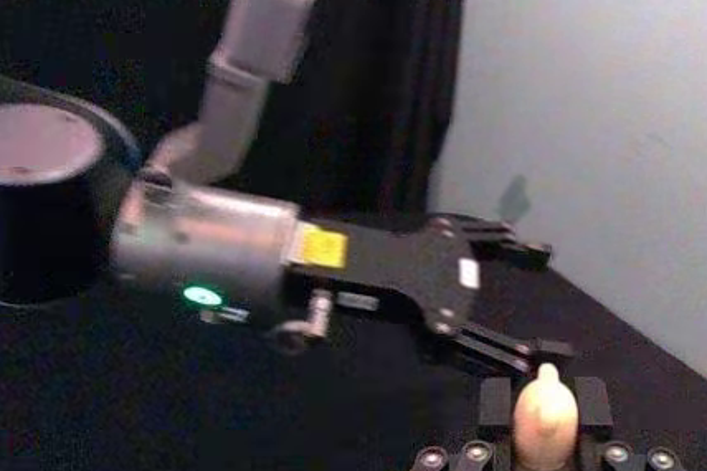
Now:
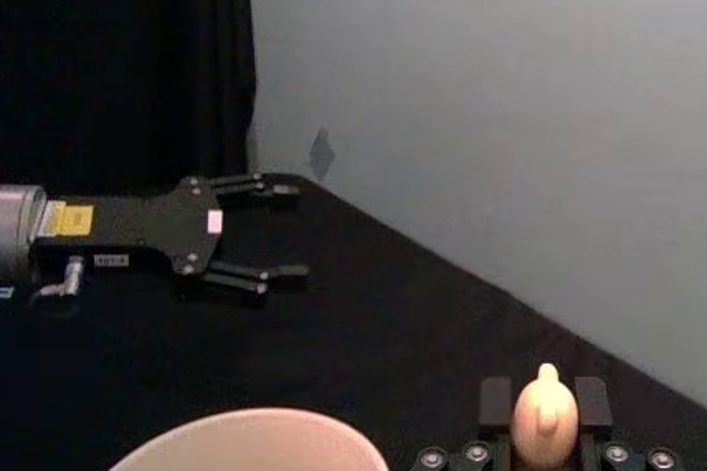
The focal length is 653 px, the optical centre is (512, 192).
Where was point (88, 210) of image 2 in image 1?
[340, 239]
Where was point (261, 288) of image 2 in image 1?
[520, 364]
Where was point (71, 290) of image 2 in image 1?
[318, 330]
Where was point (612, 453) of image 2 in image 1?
on the gripper
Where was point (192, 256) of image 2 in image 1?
[445, 312]
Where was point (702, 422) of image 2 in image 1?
out of view
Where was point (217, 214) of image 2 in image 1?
[470, 264]
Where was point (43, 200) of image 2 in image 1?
[296, 221]
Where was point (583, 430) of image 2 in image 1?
on the gripper
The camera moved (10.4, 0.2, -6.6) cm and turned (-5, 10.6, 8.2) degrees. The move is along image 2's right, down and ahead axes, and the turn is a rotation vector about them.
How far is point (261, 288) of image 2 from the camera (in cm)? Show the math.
In image 1: (520, 364)
Lens distortion: small
Without the rotation = (520, 364) rotated by (5, -10.6, -8.2) degrees = (420, 312)
Shift in x = 420 - 261 = 159 px
Pixels from centre = 420 - 512 = -92 px
Depth = (focal length * move right - pixels from centre * move ahead) / shift = (653 * 10.4 - (-92) * (-6.6)) / 159 = (6791.2 - 607.2) / 159 = 6184 / 159 = 38.9 cm
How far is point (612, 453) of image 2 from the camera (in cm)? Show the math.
In image 1: it moves with the camera, so can't triangulate
Depth: about 13.6 cm
